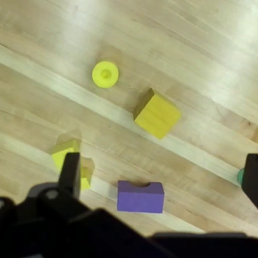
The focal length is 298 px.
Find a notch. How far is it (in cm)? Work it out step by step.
Position in the image: (140, 201)
Endpoints: (117, 195), (164, 198)
Size in pixels = √((164 − 117)² + (198 − 195)²) = 47 px
Physical size ≈ 7.6 cm
Distance = focal length × physical size ÷ size in pixels = 298 × 7.6 ÷ 47 = 48.2 cm
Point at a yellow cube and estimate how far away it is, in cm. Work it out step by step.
Position in the image: (160, 116)
Endpoints: (144, 129), (167, 99)
Size in pixels = √((167 − 144)² + (129 − 99)²) = 38 px
Physical size ≈ 5.4 cm
Distance = focal length × physical size ÷ size in pixels = 298 × 5.4 ÷ 38 = 42.3 cm
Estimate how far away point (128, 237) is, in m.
0.085
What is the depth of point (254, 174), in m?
0.149
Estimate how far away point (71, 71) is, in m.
0.464
